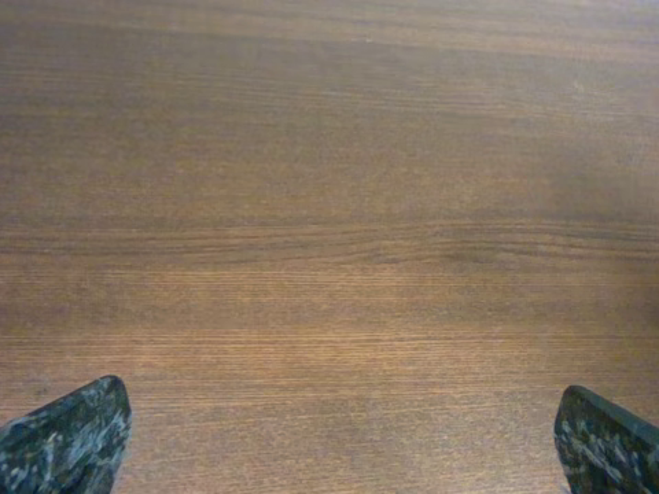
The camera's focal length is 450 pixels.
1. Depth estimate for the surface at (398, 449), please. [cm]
The surface at (398, 449) sits about 27.8 centimetres away.
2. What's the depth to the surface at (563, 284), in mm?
About 349 millimetres from the camera.
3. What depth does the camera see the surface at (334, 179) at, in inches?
It's roughly 15.1 inches from the lens.
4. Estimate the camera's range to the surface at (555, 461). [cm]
The depth is 28.1 centimetres.
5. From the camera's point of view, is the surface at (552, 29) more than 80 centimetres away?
no
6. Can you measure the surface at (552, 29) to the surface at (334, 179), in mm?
Around 374 millimetres, point to point.
